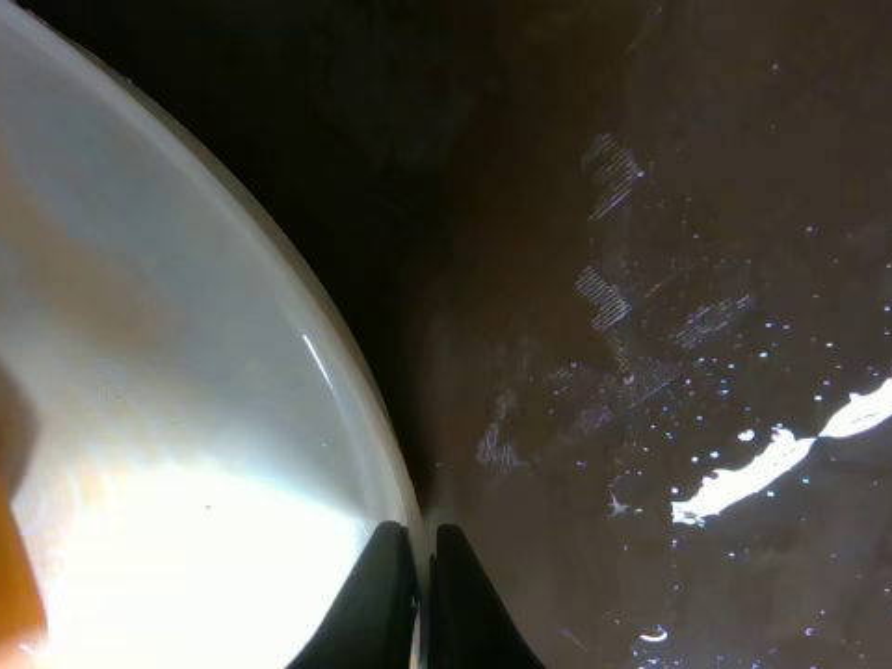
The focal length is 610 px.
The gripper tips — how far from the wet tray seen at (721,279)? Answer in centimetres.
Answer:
6.0 cm
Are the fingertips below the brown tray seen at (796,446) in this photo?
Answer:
yes
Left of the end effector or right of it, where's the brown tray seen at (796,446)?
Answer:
right
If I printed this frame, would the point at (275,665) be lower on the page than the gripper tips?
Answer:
yes
